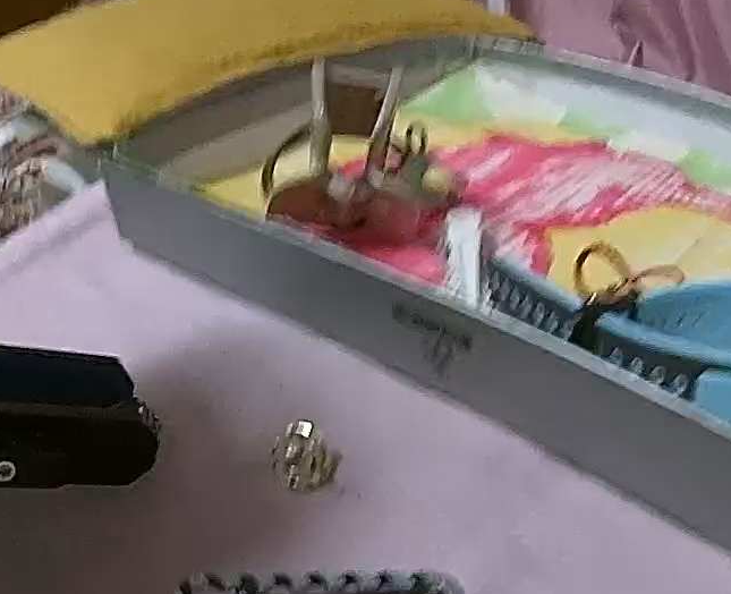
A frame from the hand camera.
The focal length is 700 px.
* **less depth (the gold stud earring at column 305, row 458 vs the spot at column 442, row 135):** the gold stud earring at column 305, row 458
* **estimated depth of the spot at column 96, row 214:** 30.8 centimetres
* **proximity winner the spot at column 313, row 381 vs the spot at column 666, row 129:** the spot at column 313, row 381
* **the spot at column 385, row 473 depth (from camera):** 16.5 centimetres
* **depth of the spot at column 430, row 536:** 14.8 centimetres
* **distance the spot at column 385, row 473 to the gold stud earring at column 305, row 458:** 2.0 centimetres
